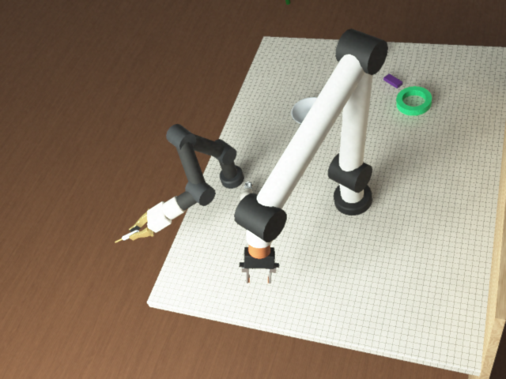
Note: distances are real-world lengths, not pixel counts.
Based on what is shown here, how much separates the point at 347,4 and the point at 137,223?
2339mm

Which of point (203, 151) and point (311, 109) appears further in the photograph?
point (203, 151)

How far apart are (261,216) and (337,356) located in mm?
1095

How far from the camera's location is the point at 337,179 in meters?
1.726

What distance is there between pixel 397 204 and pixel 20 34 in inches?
125.07

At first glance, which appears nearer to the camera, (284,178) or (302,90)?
(284,178)

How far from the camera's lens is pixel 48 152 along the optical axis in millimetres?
3308

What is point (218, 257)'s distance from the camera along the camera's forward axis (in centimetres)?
181.4

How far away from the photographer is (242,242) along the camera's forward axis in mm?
1828

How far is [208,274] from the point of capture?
178.4 cm

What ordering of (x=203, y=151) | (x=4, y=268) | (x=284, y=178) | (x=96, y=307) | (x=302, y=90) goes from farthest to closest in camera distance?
(x=4, y=268) → (x=96, y=307) → (x=302, y=90) → (x=203, y=151) → (x=284, y=178)

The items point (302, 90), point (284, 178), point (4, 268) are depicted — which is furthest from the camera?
point (4, 268)

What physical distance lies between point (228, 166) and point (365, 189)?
16.61 inches

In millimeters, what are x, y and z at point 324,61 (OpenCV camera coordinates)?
(261, -467, 2246)

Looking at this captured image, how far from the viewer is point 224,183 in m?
1.950

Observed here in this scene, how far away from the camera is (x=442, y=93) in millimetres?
2039

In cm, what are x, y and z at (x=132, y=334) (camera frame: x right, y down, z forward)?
(-49.7, 59.8, 253.4)

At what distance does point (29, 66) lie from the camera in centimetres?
382.4

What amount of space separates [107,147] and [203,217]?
1497 mm

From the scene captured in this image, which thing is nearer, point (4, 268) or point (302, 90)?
point (302, 90)

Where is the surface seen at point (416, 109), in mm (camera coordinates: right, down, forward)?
(528, -259, 1987)

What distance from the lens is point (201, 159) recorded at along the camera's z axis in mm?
3060

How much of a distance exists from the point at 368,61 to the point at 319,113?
0.537 feet
